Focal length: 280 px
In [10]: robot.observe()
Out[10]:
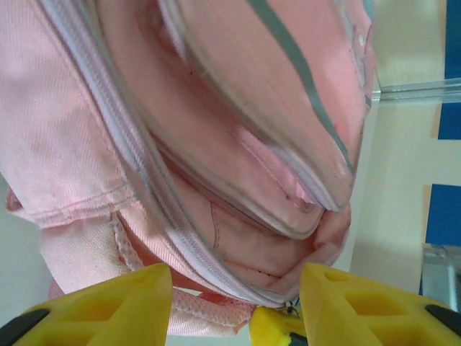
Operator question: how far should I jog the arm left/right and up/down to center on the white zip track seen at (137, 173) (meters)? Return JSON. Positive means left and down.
{"left_m": 0.036, "down_m": -0.027}
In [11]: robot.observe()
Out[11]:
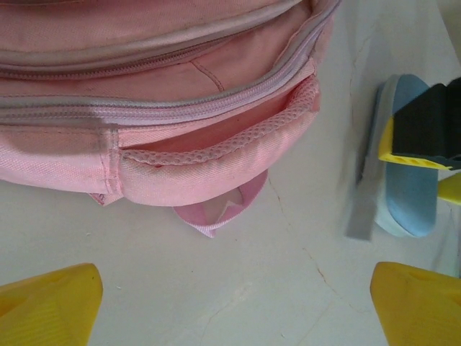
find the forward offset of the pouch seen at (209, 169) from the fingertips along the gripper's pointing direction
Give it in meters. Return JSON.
{"answer_m": 0.050}
